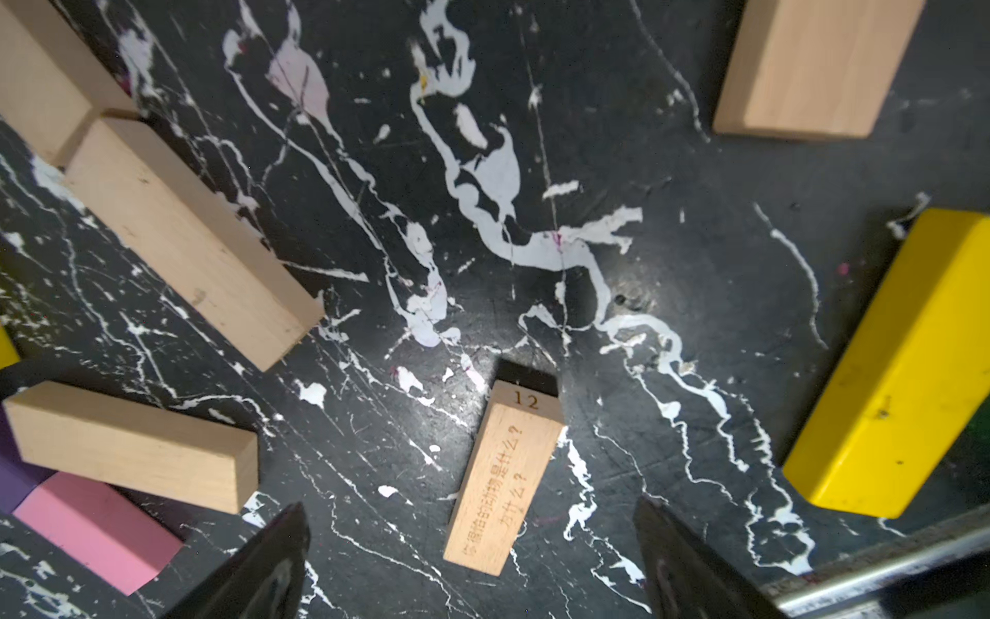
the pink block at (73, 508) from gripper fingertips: 7.5 inches
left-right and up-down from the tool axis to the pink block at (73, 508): 7.1 inches to the left; 2.1 inches down
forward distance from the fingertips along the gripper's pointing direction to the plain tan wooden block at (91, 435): 1.5 inches
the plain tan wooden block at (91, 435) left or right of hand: left
